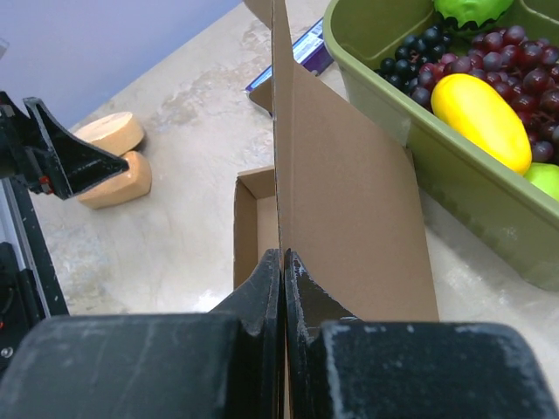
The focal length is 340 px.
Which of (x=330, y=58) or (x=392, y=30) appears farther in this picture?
(x=330, y=58)

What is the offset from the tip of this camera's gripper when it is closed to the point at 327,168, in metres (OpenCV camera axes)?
(0.026, -0.045, 0.052)

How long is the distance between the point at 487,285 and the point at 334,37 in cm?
30.1

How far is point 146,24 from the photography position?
61.7cm

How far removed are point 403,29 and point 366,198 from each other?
306mm

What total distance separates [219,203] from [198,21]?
1.348 feet

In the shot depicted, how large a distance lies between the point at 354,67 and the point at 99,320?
31.6 cm

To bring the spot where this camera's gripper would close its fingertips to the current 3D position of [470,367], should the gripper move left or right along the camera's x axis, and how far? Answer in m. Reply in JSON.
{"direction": "right", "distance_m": 0.018}

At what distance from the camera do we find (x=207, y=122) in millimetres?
555

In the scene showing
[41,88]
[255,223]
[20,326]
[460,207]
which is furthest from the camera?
[41,88]

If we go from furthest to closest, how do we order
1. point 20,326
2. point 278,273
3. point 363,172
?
point 20,326 > point 363,172 > point 278,273

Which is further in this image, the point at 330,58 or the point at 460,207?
the point at 330,58

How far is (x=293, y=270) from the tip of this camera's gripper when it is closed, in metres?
0.03

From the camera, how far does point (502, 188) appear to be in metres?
0.25

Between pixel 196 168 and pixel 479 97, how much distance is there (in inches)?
15.00

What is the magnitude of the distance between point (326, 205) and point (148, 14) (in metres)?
0.61

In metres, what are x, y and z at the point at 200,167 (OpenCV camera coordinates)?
(-0.130, -0.072, 0.521)

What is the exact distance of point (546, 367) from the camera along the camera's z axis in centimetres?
31.7

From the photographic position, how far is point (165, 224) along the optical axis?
1.616ft

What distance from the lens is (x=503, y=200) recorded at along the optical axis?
262mm

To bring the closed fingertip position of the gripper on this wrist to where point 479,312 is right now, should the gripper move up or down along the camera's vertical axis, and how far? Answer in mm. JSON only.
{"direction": "down", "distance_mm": 82}

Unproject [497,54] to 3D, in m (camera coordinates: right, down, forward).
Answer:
(0.222, -0.169, 0.358)

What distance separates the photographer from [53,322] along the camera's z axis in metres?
0.03

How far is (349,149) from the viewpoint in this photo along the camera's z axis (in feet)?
0.76

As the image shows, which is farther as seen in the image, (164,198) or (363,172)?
(164,198)

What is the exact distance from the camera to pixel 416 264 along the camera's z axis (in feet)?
1.02

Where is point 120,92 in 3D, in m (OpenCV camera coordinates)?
(-0.318, -0.235, 0.651)
